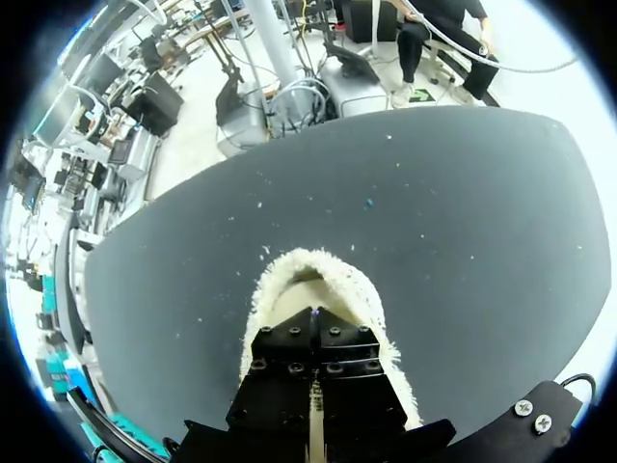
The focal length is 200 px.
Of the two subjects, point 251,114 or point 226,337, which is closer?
point 226,337

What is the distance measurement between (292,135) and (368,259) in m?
0.131

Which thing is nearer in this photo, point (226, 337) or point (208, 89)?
point (226, 337)

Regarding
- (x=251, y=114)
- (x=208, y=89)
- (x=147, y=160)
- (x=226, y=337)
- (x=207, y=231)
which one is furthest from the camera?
(x=208, y=89)

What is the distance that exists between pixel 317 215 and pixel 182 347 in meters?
0.190

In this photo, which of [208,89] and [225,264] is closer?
[225,264]

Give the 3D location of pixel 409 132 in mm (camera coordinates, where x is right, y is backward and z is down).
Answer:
(87, -154, -95)

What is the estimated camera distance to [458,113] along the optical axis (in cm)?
14.9

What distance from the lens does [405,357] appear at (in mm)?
121

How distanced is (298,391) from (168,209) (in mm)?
230

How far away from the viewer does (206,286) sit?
0.531 ft

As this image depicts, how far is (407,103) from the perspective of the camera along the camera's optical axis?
1001 millimetres

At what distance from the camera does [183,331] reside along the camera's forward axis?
0.159 meters

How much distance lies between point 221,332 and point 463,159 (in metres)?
0.265

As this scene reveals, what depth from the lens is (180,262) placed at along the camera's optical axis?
0.173m

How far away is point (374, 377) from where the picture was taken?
0.197 ft

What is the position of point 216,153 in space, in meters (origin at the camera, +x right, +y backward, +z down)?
(-0.639, -1.154, -0.549)

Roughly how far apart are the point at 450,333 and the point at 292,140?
212mm

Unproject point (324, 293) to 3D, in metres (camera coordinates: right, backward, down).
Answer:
(0.006, -0.104, 0.029)

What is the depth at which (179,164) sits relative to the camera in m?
1.225

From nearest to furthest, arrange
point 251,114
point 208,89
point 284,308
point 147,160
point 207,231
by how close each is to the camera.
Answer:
point 284,308
point 207,231
point 251,114
point 147,160
point 208,89

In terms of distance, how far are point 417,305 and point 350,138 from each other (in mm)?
146

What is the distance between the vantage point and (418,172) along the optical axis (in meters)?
0.146
